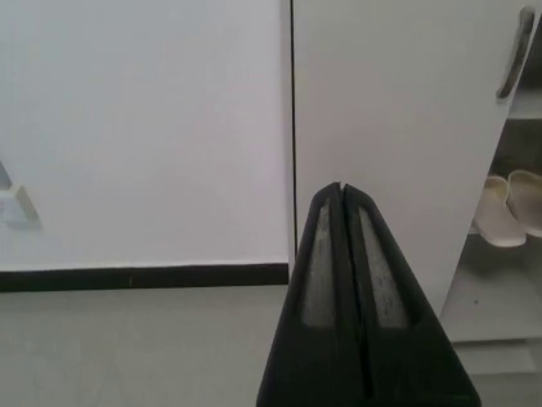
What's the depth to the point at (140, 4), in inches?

The depth is 25.4 inches.

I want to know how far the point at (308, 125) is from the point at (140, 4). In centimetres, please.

My estimate is 36.8 centimetres.

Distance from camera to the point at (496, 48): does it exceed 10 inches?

yep

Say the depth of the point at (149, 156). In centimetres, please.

I'd say 80.5 centimetres.

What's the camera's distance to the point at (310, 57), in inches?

It's 15.9 inches away.

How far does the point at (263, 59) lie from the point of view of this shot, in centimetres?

68.7 centimetres or so.

